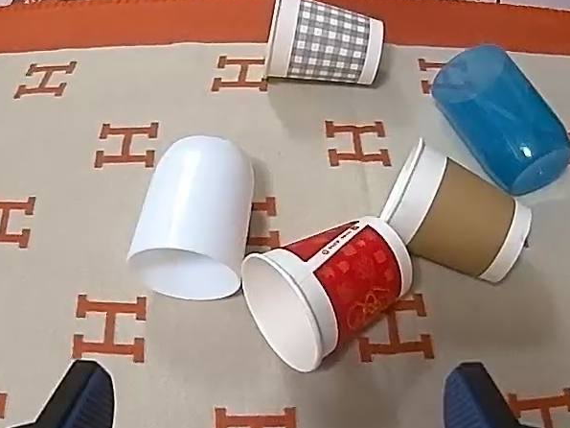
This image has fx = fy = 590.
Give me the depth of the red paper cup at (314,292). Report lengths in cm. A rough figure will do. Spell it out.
Thirty centimetres

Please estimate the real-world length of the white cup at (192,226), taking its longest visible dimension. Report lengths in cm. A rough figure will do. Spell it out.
Ten centimetres

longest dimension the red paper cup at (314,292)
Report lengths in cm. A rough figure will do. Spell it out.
Ten centimetres

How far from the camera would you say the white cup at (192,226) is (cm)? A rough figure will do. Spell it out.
Thirty-four centimetres

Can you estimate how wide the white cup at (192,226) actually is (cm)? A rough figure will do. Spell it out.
Six centimetres

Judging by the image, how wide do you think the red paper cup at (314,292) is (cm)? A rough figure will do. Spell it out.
Six centimetres

